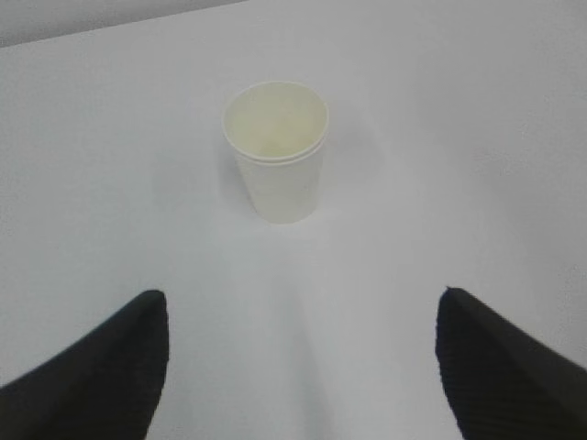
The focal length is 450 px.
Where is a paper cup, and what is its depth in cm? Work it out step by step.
Location: (276, 123)
Edge pixels: (275, 82), (275, 223)
Span in the image = 223 − 82 = 141 px
Real span ≈ 10.4 cm
Distance = focal length × real span ÷ span in the image = 450 × 10.4 ÷ 141 = 33.2 cm
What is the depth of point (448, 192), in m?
0.36
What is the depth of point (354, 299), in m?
0.31
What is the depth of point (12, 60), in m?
0.49
